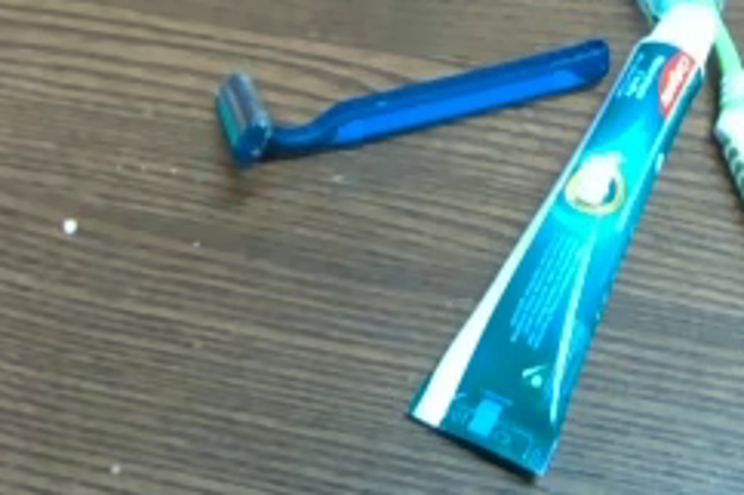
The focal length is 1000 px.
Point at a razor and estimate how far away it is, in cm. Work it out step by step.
Position in the image: (407, 106)
Edge pixels: (220, 120), (587, 88)
Apparent span = sqrt((587 - 220)^2 + (120 - 88)^2) = 368 px
True span: about 10.7 cm
Depth = focal length * true span / apparent span = 1000 * 10.7 / 368 = 29.1 cm
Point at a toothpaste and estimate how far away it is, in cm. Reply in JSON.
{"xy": [576, 244], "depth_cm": 24.4}
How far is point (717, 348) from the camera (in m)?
0.24
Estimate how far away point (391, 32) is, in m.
0.31
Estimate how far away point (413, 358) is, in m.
0.24
